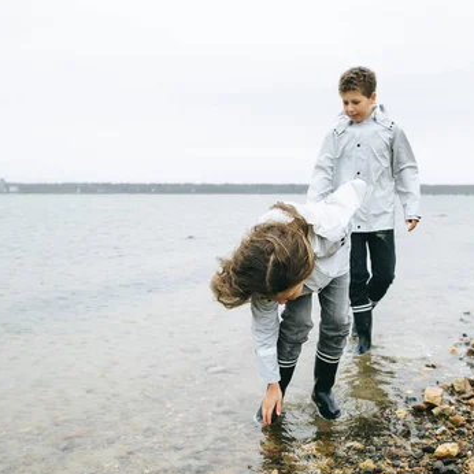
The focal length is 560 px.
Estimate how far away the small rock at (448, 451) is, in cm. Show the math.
Opposite edges: (434, 450), (459, 450)
Real span ~ 13.6 cm
Span in pixels = 459 - 434 = 25 px
Distance from the camera = focal length * real span / span in pixels = 560 * 13.6 / 25 = 304.6 cm
